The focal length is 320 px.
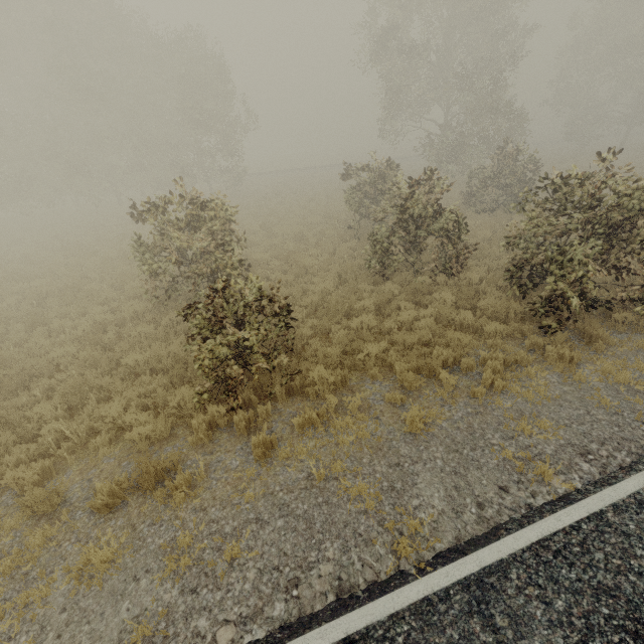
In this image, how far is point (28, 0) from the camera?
2178cm

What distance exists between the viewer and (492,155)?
15.7 meters

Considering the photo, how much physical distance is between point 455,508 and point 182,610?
3.62m

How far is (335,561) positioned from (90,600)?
118 inches

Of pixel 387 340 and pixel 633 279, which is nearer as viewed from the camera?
pixel 387 340

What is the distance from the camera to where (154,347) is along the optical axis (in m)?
7.98

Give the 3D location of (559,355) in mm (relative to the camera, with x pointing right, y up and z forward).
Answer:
(5032, -713, 6809)

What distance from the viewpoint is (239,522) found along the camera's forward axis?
179 inches

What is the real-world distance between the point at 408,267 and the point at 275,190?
20777 millimetres

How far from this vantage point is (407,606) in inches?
137

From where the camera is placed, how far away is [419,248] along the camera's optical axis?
10.8 metres

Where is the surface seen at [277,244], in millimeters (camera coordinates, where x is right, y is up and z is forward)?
(-2048, 3567, 14727)

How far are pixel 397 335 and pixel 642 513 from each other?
4.74 metres

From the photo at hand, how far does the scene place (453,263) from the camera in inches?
430

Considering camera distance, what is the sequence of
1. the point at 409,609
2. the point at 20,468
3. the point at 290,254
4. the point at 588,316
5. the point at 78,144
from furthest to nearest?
the point at 78,144 → the point at 290,254 → the point at 588,316 → the point at 20,468 → the point at 409,609

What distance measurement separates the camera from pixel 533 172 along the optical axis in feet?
53.2

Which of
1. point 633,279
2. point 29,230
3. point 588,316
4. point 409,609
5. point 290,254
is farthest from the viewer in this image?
point 29,230

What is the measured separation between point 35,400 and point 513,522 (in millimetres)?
9475

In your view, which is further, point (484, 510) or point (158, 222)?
point (158, 222)

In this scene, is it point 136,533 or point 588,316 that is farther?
point 588,316

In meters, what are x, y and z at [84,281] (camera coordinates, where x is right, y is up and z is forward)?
(-9.52, 1.63, 12.88)

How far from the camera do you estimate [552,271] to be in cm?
702

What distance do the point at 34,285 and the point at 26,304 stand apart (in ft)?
5.20
